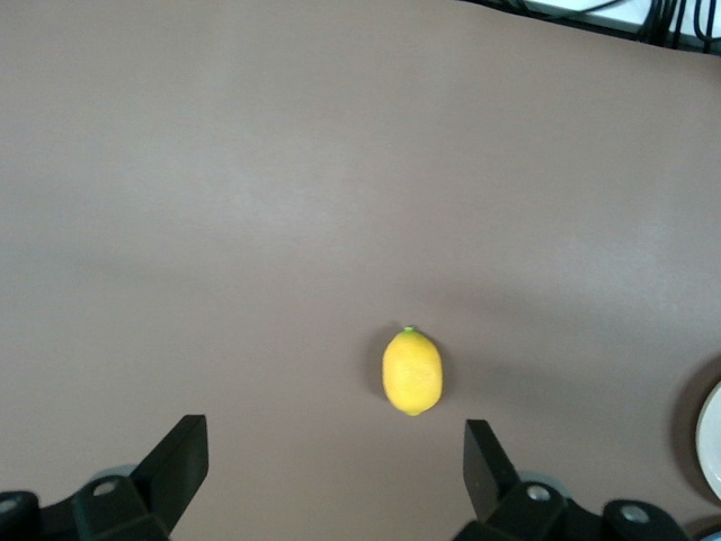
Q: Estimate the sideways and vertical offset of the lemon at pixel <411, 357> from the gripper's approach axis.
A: Go 2.3 inches to the right and 1.8 inches down.
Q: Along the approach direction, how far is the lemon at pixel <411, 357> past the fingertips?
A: 11.0 inches along the approach axis.
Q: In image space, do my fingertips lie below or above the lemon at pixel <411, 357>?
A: The fingertips appear below the lemon at pixel <411, 357> in the image.
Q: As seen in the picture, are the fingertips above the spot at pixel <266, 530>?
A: Yes.
